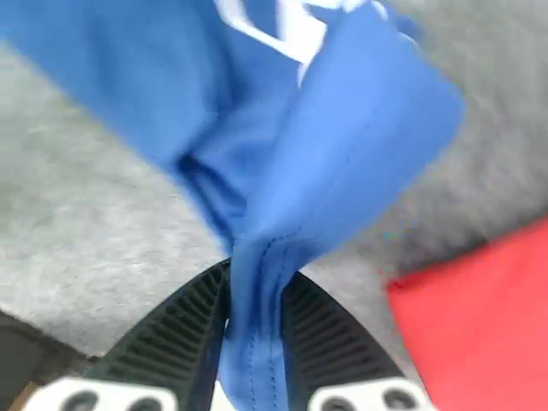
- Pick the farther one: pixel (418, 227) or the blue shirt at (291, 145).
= pixel (418, 227)
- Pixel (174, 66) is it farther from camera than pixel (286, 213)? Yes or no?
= Yes.
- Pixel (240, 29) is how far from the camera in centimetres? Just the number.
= 16.6
